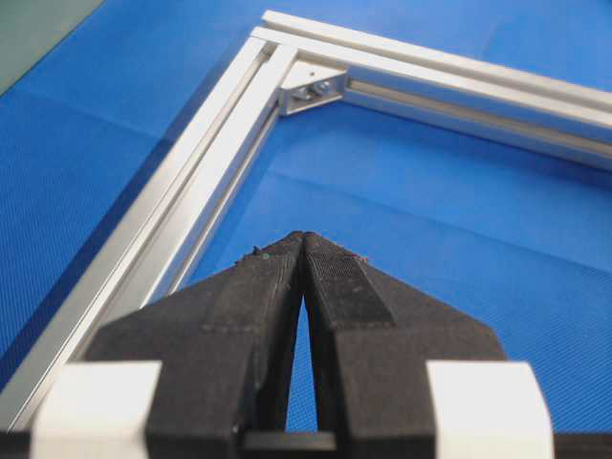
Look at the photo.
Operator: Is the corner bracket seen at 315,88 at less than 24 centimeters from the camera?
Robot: nope
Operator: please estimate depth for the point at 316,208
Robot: 29.9 centimeters
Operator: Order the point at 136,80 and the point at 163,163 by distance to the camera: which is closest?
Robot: the point at 163,163
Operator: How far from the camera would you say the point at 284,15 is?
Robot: 35.6 centimeters
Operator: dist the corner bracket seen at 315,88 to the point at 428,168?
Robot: 7.6 centimeters
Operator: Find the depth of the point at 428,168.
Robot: 32.2 centimeters
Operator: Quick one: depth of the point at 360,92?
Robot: 34.3 centimeters
